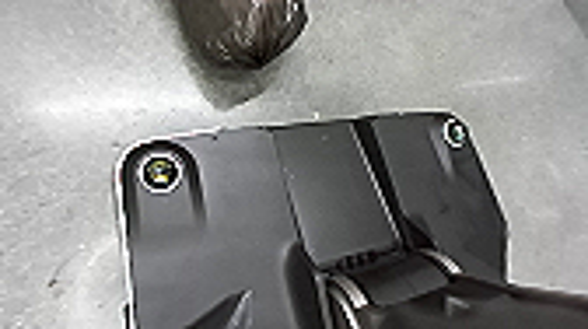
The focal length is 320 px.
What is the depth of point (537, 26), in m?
1.35
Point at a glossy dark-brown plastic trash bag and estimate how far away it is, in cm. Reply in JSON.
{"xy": [246, 29], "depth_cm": 64.4}
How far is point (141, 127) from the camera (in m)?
0.72
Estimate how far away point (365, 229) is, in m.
0.55
